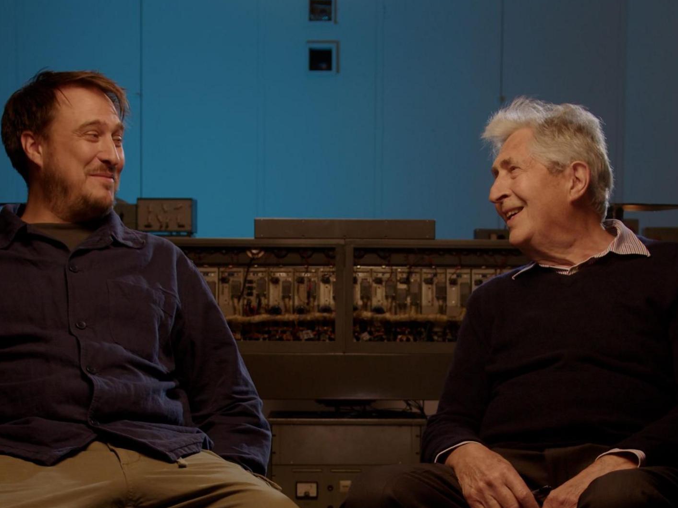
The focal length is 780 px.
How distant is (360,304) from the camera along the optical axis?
111 inches

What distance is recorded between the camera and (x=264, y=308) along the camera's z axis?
2.84 m

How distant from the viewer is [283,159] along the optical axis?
4716 millimetres

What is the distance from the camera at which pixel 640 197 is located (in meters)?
4.74

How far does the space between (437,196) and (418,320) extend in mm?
2047

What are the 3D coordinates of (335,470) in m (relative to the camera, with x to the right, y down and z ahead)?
(-0.01, 0.71, 2.56)

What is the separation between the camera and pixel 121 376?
4.68ft

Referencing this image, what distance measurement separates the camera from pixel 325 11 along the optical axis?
15.4 ft

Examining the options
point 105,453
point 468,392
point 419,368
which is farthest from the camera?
point 419,368

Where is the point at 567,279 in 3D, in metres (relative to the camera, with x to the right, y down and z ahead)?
(0.46, 0.05, 1.59)

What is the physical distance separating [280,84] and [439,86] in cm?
96

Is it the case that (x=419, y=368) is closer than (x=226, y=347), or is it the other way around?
(x=226, y=347)

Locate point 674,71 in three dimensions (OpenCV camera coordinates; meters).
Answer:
(2.02, -1.10, 4.74)

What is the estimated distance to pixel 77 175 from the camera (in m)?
1.59

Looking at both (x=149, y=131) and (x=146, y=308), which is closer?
(x=146, y=308)

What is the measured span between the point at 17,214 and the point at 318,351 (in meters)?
1.31

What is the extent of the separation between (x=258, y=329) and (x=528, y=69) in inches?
109

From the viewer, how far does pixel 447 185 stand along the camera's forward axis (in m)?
4.76

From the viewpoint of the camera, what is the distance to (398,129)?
473cm

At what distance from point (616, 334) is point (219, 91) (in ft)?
11.9

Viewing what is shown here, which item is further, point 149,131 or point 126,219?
point 149,131

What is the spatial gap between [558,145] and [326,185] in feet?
10.3

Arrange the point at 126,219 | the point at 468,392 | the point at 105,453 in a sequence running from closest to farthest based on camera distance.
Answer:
the point at 105,453 → the point at 468,392 → the point at 126,219
